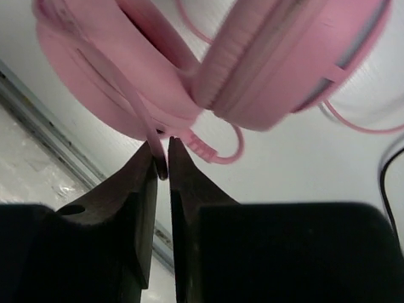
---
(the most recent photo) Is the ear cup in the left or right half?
left
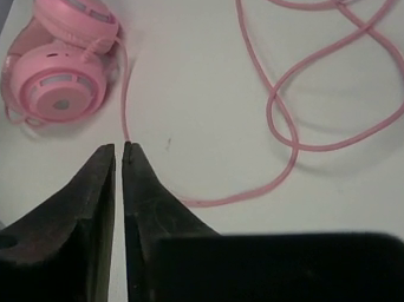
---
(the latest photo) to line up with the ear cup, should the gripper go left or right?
left
